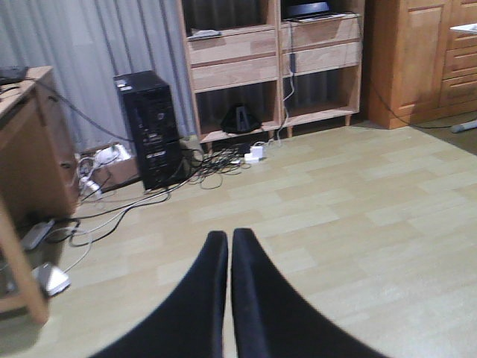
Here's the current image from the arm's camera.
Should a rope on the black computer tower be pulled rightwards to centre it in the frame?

Yes

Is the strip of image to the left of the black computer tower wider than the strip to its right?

No

